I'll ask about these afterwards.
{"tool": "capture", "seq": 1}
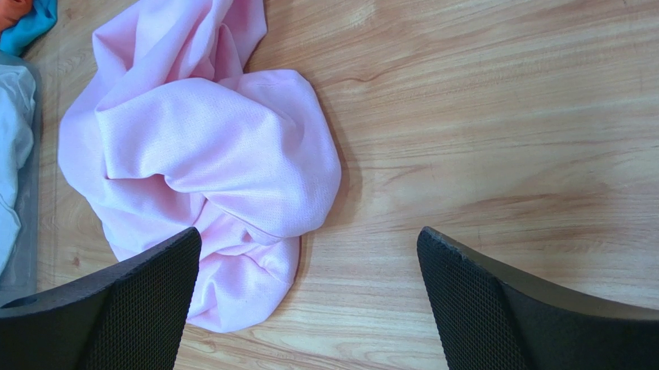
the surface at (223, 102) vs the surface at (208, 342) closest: the surface at (223, 102)
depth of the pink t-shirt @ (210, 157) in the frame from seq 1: 8.9 inches
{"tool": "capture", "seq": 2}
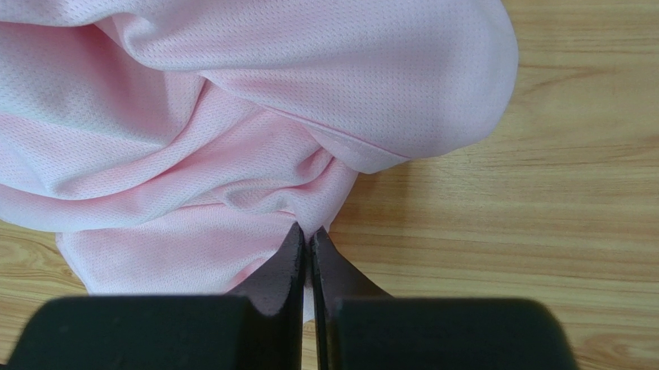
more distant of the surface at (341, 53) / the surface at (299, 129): the surface at (299, 129)
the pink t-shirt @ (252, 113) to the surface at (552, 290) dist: 5.7 inches
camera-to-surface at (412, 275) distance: 6.6 inches
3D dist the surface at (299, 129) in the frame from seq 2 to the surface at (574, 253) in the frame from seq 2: 4.9 inches
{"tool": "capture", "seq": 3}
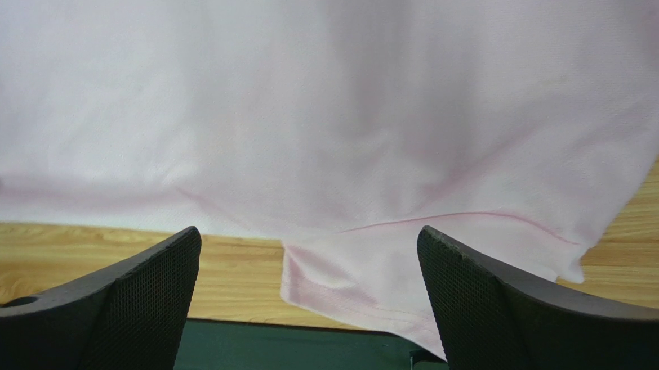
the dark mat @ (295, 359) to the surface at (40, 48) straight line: 10.9 inches
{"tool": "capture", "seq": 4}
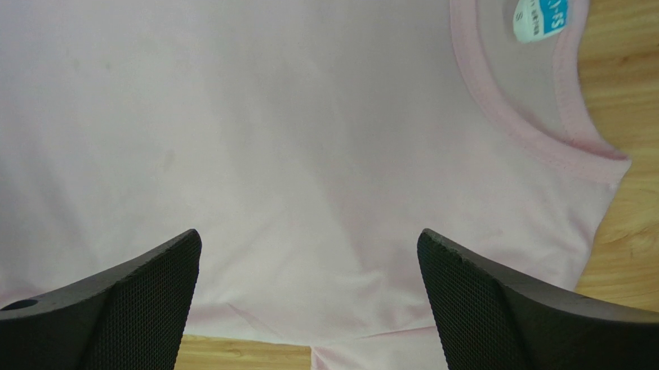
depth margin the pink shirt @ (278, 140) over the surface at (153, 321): 6.1 inches
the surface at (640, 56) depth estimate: 7.6 inches
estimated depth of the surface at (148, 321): 3.9 inches
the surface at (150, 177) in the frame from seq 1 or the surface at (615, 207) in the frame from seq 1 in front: the surface at (615, 207) in the frame from seq 1
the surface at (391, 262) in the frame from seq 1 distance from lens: 8.6 inches
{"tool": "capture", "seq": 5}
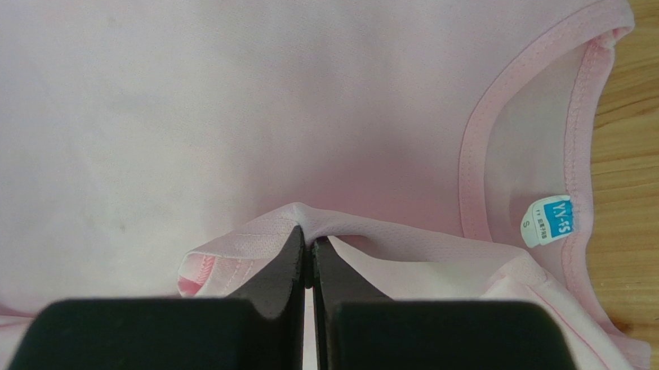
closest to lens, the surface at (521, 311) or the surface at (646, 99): the surface at (521, 311)
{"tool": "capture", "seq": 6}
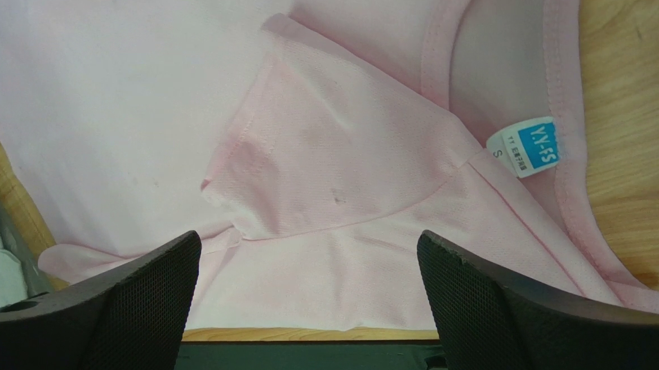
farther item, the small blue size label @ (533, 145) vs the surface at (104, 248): the surface at (104, 248)
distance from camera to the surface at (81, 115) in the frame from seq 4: 11.4 inches
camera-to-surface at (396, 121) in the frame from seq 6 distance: 7.8 inches
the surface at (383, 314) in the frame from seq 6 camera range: 9.9 inches
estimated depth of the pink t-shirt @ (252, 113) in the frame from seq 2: 5.3 inches
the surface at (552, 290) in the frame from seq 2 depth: 6.2 inches
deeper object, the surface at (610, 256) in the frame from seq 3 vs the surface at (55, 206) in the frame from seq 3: the surface at (55, 206) in the frame from seq 3
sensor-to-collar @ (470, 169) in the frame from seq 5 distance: 8.3 inches
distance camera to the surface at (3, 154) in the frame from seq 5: 11.0 inches
